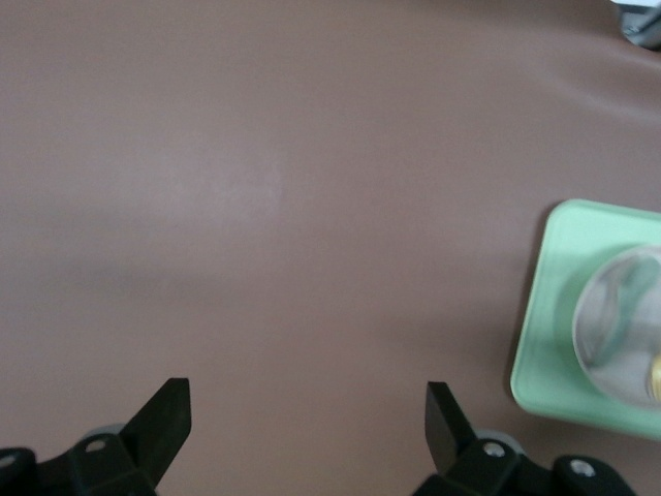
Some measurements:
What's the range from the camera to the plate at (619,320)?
18.6 inches.
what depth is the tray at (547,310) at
19.4 inches.
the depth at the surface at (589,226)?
19.1 inches.
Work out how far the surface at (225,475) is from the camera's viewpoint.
21.2 inches.
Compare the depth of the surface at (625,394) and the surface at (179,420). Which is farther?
The surface at (625,394).
